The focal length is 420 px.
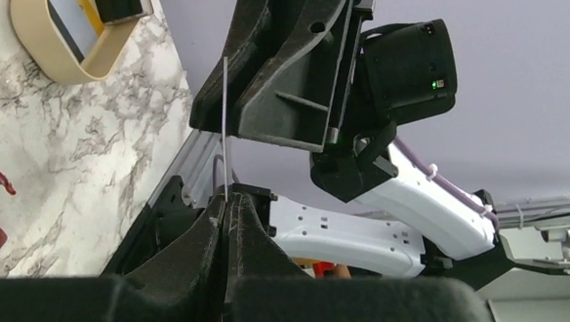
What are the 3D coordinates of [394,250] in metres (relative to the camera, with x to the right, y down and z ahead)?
(0.128, 0.105, 0.513)

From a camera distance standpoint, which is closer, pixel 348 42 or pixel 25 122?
pixel 348 42

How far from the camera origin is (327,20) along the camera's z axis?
218 millimetres

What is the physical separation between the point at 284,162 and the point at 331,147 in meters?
0.481

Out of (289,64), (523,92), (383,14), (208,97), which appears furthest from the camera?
(523,92)

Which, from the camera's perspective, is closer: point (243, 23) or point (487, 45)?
point (243, 23)

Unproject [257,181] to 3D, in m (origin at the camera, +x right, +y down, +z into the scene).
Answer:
(-0.057, 0.040, 0.854)

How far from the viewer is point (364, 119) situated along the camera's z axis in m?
0.345

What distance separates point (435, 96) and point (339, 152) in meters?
0.084

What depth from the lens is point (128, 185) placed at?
0.489 meters

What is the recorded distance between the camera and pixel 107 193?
0.446 metres

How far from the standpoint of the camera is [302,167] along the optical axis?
32.59 inches

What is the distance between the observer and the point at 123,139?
0.488m

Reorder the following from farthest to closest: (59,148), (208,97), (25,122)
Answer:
(59,148) > (25,122) > (208,97)

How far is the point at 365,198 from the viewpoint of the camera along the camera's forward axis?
0.413 metres

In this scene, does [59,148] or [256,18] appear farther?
[59,148]

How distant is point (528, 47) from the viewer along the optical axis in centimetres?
67.1

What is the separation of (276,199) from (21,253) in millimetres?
273

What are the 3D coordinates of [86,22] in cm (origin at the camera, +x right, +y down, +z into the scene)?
(-21.2, -14.8, 43.1)

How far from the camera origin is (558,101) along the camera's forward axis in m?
0.718

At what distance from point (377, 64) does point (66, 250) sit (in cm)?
31.3

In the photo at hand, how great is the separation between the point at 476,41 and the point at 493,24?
0.031 meters

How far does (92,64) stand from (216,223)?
378 mm
